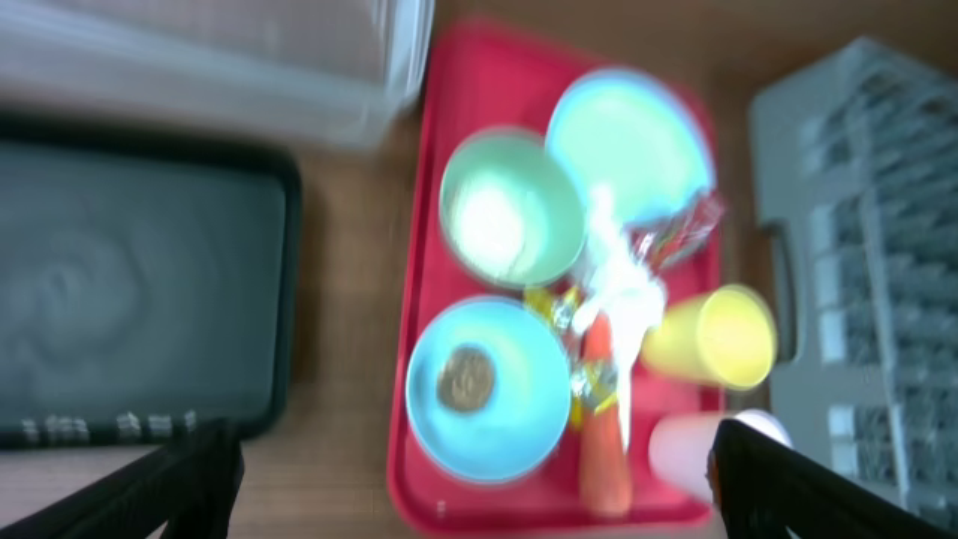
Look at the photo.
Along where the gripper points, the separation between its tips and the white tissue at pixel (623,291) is 26cm.
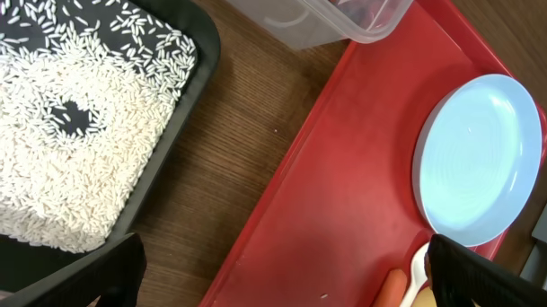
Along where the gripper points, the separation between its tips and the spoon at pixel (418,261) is 15cm.
